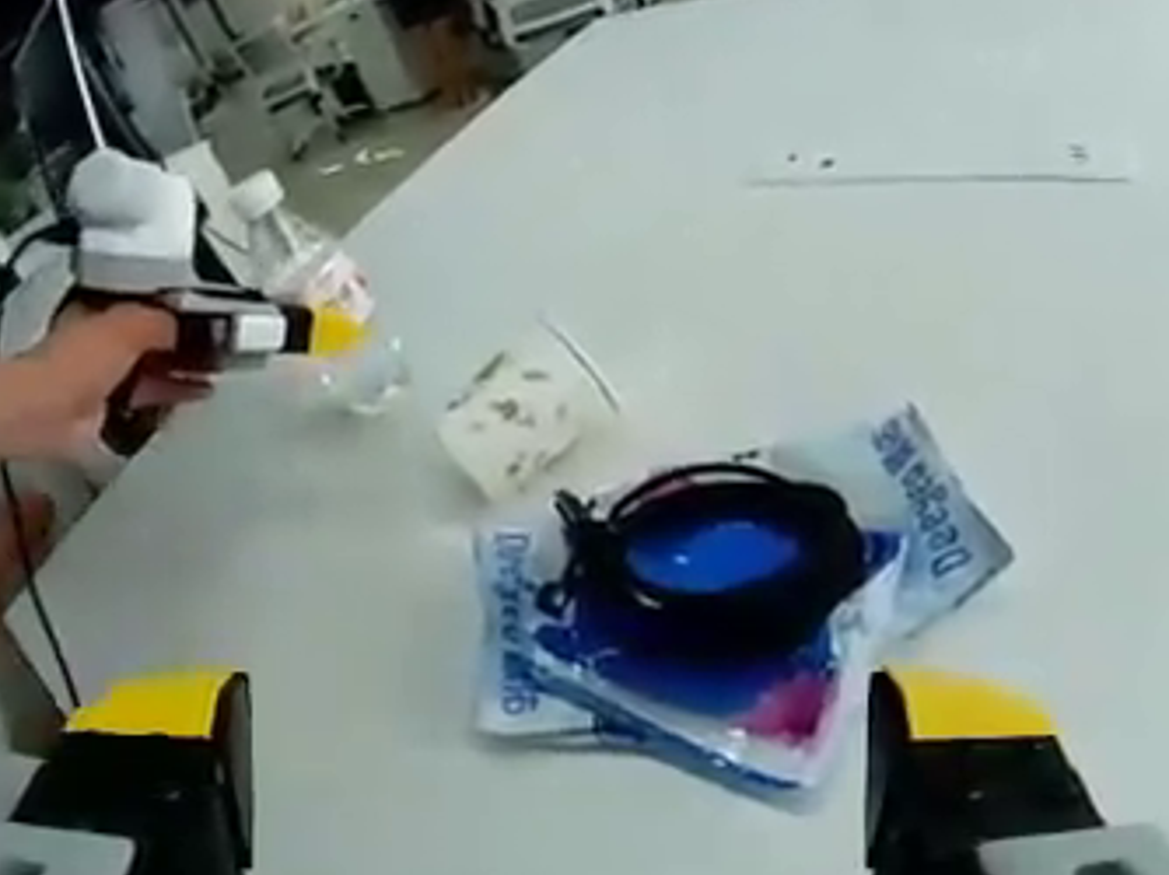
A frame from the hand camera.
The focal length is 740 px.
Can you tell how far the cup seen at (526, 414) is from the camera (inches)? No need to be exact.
14 in
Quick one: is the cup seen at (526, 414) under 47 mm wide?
no
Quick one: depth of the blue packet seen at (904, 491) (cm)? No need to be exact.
28 cm
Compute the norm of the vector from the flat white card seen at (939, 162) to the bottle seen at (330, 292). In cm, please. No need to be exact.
44 cm
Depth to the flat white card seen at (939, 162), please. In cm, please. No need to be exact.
47 cm
